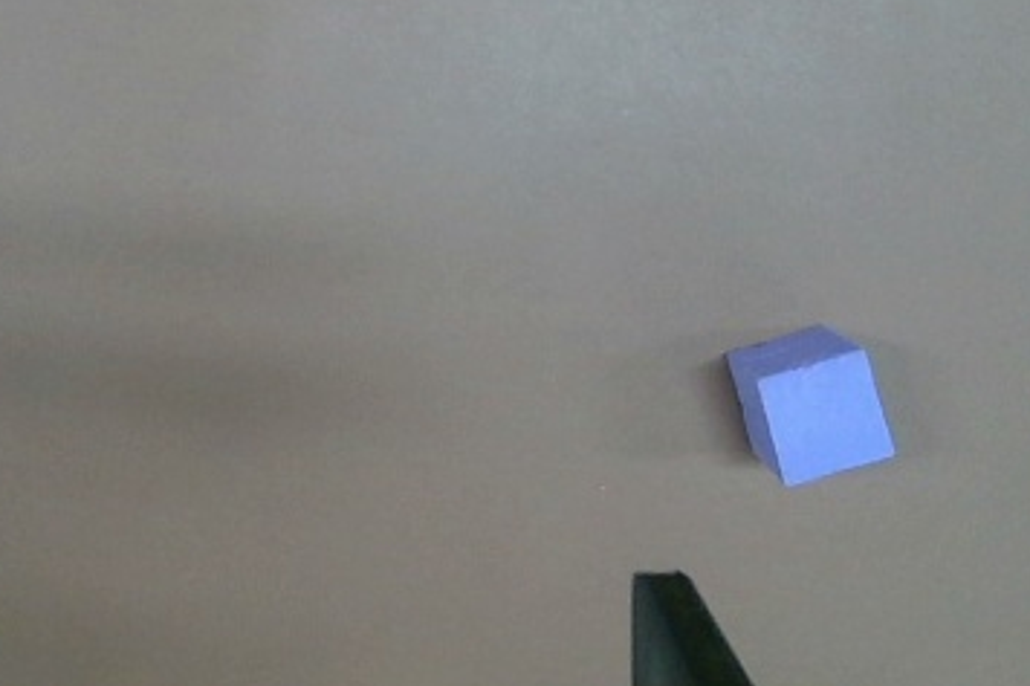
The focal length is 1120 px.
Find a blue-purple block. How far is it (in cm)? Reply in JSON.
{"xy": [814, 412], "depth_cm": 57.4}
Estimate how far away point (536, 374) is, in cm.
63.5
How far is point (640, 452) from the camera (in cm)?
63.6
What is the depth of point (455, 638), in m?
0.648
